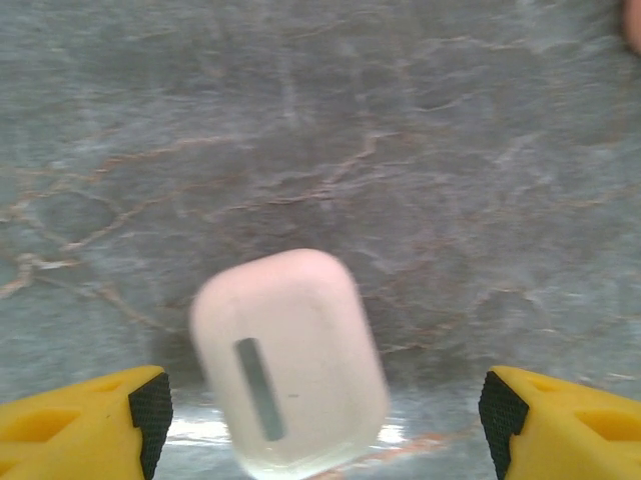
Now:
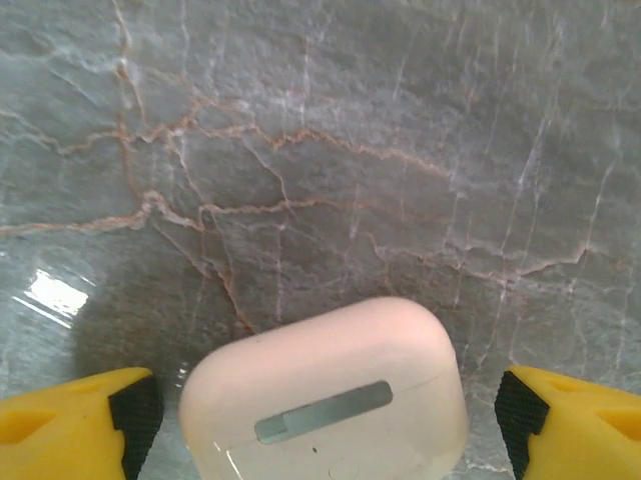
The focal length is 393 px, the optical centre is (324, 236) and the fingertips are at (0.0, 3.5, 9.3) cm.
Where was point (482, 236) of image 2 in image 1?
[281, 169]
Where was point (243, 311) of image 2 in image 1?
[133, 309]
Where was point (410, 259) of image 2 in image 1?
[235, 212]
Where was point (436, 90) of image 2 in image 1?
[188, 84]
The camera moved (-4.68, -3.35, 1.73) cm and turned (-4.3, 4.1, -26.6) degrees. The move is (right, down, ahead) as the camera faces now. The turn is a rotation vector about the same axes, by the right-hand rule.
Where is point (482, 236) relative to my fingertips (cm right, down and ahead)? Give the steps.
In image 1: (281, 169)
Lens distortion: small
With the camera's turn undone = (281, 169) rotated by (4.3, -4.1, 26.6) degrees = (295, 120)
Shift in x = 295 - 482 = -187 px
Pixels from centre = 295 - 324 = -29 px
Depth = (focal length · move right - pixels from centre · move ahead) / shift = (393 · (-4.68) - (-29) · 1.73) / (-187) = (-1839.24 - (-50.17)) / (-187) = -1789.07 / (-187) = 9.6 cm
Right of the camera = (x - centre x) · depth / focal length = (482 - 324) · 9.6 / 393 = 3.9 cm
Down from the camera = (y - centre y) · depth / focal length = (236 - 236) · 9.6 / 393 = 0.0 cm
From the fingertips = (right, down, depth) - fingertips = (3.9, 0.0, 9.6) - (0.0, 3.5, 9.3) = (3.9, -3.5, 0.3) cm
Would closing now pinch that exact spot? no
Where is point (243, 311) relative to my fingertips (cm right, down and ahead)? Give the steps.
In image 1: (133, 309)
Lens distortion: small
With the camera's turn undone = (133, 309) rotated by (4.3, -4.1, 26.6) degrees = (92, 179)
Shift in x = 92 - 243 = -151 px
Pixels from centre = 92 - 324 = -232 px
Depth = (focal length · move right - pixels from centre · move ahead) / shift = (393 · (-4.68) - (-232) · 1.73) / (-151) = (-1839.24 - (-401.36)) / (-151) = -1437.88 / (-151) = 9.5 cm
Right of the camera = (x - centre x) · depth / focal length = (243 - 324) · 9.5 / 393 = -2.0 cm
Down from the camera = (y - centre y) · depth / focal length = (311 - 236) · 9.5 / 393 = 1.8 cm
From the fingertips = (right, down, depth) - fingertips = (-2.0, 1.8, 9.5) - (0.0, 3.5, 9.3) = (-2.0, -1.7, 0.2) cm
Would closing now pinch that exact spot? maybe
